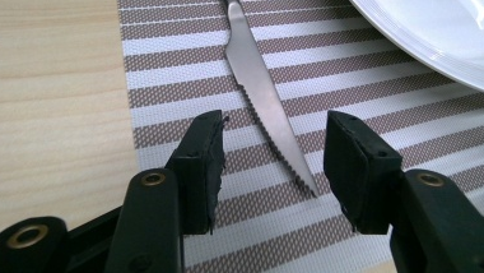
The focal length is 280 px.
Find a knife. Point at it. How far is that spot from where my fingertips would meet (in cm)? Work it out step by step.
Where the fingertips would meet: at (275, 138), depth ≈ 11.4 cm
Knife: at (260, 87), depth ≈ 16.1 cm
Ahead = object depth - fingertip depth = 16.1 - 11.4 = 4.7 cm
Right of the fingertips ≈ -0.5 cm
Down from the fingertips ≈ -2.6 cm
Total distance = √(ahead² + right² + down²) = √(4.7² + (-0.5)² + (-2.6)²) = 5.4 cm
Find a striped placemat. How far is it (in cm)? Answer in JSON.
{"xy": [173, 63], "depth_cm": 16.0}
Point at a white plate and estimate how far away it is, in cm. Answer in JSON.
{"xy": [441, 24], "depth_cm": 21.0}
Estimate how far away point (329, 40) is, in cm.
19.0
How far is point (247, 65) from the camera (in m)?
0.17
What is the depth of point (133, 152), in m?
0.13
